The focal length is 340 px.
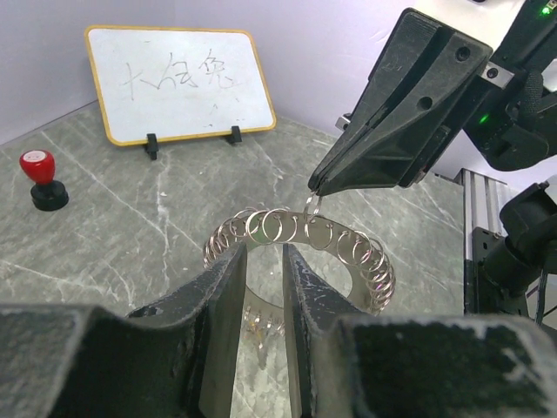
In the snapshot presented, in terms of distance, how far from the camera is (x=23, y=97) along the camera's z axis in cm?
54.4

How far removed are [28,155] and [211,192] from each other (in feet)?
0.773

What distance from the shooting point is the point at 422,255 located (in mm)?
509

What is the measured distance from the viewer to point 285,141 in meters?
0.670

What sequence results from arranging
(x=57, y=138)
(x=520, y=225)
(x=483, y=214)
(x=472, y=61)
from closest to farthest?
(x=472, y=61), (x=520, y=225), (x=57, y=138), (x=483, y=214)

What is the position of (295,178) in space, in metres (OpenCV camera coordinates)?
(0.031, -0.057, 0.591)

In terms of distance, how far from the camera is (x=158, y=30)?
1.965 feet

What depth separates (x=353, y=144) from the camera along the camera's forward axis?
202 millimetres

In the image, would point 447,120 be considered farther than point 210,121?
No

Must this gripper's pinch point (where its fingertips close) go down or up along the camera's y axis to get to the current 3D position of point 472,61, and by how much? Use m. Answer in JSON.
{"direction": "up", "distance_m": 0.104}

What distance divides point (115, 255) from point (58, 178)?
0.570ft

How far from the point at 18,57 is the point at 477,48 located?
2.027 ft

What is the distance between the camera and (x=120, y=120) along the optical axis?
1.766ft

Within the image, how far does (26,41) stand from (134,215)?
327mm

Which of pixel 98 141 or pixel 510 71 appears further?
pixel 98 141

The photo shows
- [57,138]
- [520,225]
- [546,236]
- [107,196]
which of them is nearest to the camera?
[546,236]

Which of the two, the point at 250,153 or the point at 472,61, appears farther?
the point at 250,153

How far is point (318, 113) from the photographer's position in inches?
30.17

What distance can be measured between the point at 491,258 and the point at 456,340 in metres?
0.534

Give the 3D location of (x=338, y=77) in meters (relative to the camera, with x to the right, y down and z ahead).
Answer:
(0.126, -0.277, 0.700)

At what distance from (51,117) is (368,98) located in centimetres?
61.5

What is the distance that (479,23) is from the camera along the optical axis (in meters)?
0.200

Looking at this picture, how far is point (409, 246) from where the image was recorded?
52.0cm

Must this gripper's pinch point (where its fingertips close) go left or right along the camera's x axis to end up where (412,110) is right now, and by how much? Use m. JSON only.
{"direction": "right", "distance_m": 0.078}

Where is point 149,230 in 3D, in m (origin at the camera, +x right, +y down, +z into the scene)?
(-0.171, 0.025, 0.454)

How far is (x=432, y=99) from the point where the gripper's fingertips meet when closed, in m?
0.132

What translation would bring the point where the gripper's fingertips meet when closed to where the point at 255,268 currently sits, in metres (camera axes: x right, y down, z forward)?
(-0.030, 0.055, 0.290)
